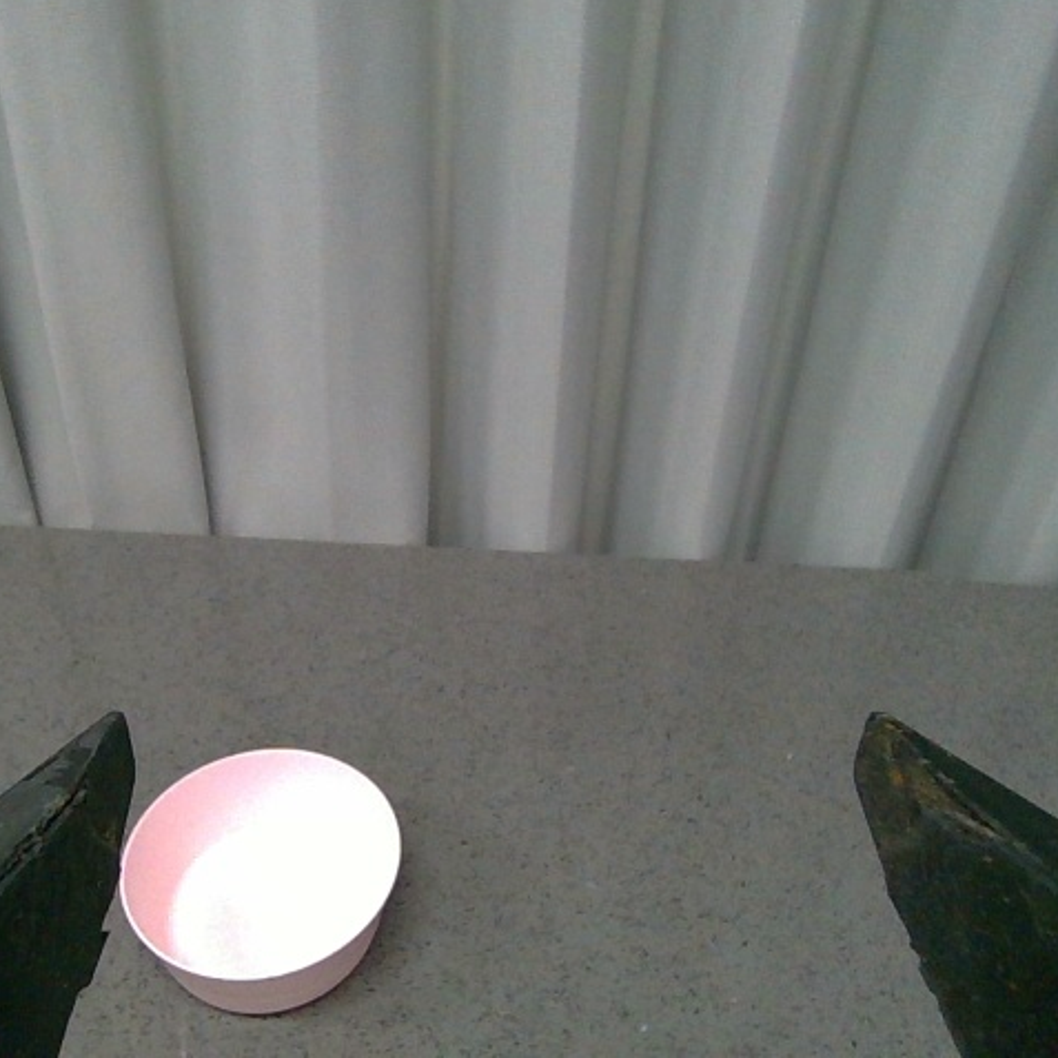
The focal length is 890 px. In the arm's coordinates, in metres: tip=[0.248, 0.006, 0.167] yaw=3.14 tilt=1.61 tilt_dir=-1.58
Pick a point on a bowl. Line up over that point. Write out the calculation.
Bowl: pixel (260, 879)
Where the gripper would land: below the picture
Offset right in the picture ≈ -0.086 m
Offset up in the picture ≈ 0.223 m
Picture right, in the arm's axes = (cos(yaw), sin(yaw)) = (cos(3.14), sin(3.14)) = (-1.000, 0.002)
Picture up, in the arm's axes = (-sin(yaw), cos(yaw)) = (-0.002, -1.000)
Move = offset right × picture right + offset up × picture up = -0.086 × (-1.000, 0.002) + 0.223 × (-0.002, -1.000) = (0.086, -0.223) m
Goal = tip + move = (0.248, 0.006) + (0.086, -0.223) = (0.334, -0.217) m
Length of the move = √(0.086² + (-0.223)²) = 0.239 m
Already lined up (within 0.02 m)? 0.239 ≥ 0.02, so no
